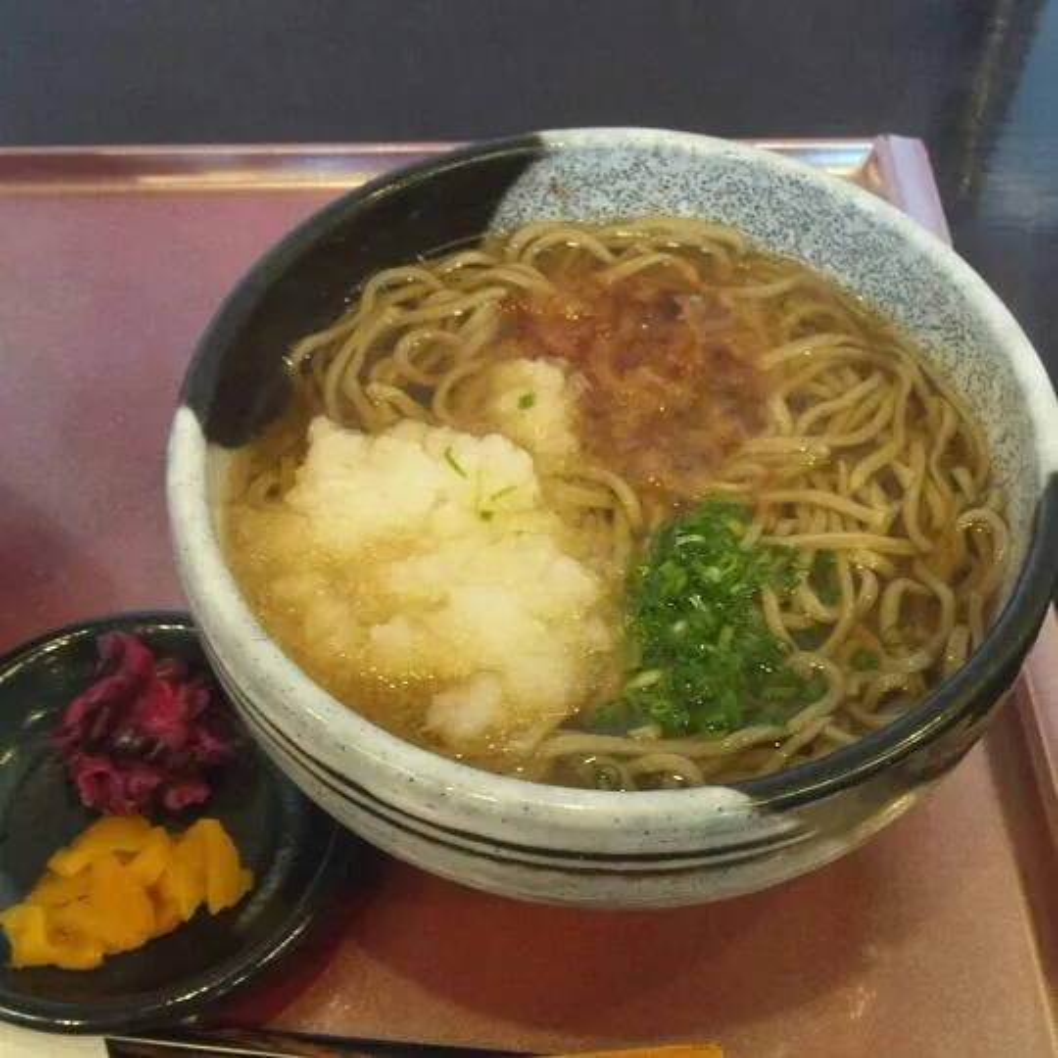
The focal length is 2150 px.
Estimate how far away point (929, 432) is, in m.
0.499
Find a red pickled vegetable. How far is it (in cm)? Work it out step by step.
Location: (142, 733)
Edges: (122, 633), (157, 806)
Size in the image = sqrt((157 - 122)**2 + (806 - 633)**2) = 177 px
True size ~ 4.0 cm
Depth = focal length * true size / size in the image = 2150 * 4.0 / 177 = 48.6 cm
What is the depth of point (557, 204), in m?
0.535
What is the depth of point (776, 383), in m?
0.519
